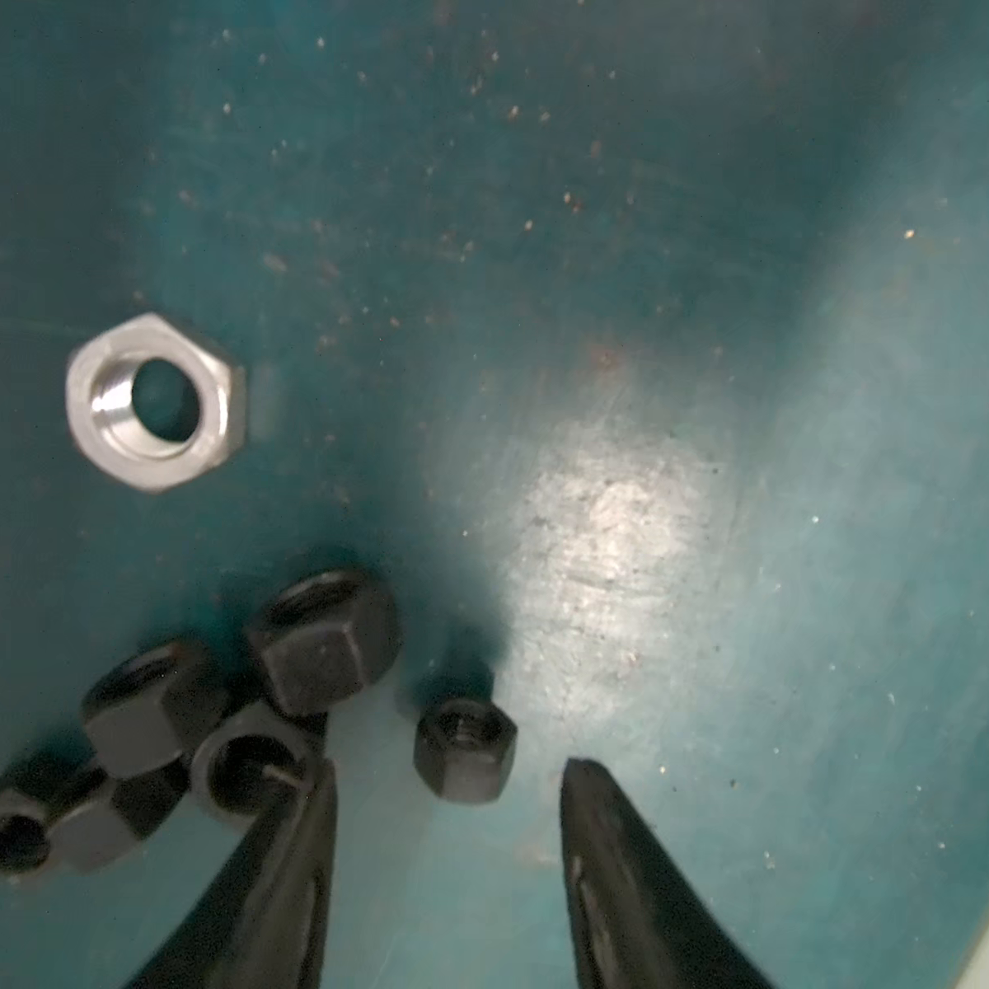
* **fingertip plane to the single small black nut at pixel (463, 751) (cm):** 0.6
